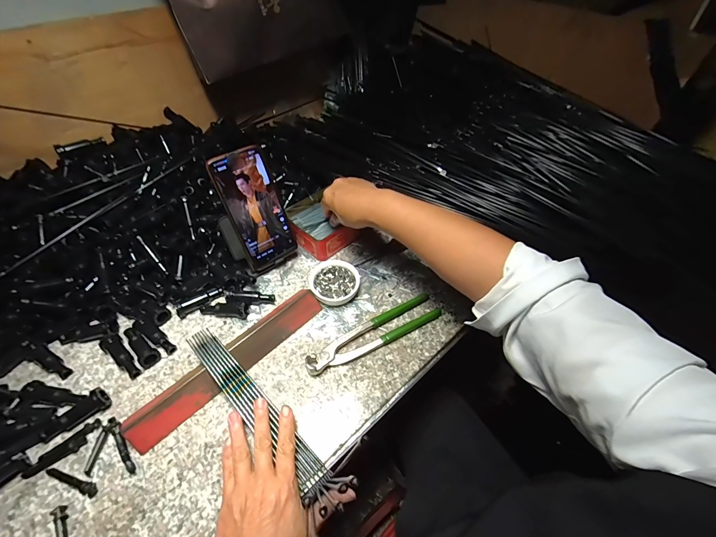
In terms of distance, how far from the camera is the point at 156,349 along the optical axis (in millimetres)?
422

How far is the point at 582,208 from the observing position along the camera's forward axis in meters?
0.422

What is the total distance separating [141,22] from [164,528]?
679mm

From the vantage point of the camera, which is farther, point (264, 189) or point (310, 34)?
point (310, 34)

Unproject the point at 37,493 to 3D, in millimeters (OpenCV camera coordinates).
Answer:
(-328, 230, 328)

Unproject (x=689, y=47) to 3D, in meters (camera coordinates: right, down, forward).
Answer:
(0.467, -0.312, 0.453)

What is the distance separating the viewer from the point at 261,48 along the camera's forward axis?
534 millimetres

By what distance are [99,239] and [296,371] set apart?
34.5 cm

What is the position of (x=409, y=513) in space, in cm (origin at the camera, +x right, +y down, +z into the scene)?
(7.1, 33.4, 43.8)

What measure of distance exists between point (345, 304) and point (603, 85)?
2.163 feet

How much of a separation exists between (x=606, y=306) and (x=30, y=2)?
857 mm

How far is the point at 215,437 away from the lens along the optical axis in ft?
1.190

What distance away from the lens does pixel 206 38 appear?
1.617 feet

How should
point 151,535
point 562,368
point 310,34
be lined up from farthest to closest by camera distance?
point 310,34, point 151,535, point 562,368

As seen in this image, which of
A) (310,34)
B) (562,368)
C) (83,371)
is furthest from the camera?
(310,34)

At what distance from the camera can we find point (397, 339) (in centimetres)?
44.4

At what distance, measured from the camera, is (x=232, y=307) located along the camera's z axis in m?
0.462

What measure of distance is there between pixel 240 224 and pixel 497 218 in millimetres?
374

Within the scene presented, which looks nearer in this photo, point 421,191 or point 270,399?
point 270,399

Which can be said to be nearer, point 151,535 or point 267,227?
point 151,535

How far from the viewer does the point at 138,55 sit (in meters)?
0.518

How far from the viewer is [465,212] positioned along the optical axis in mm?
495

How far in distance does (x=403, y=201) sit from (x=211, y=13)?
41.4 cm
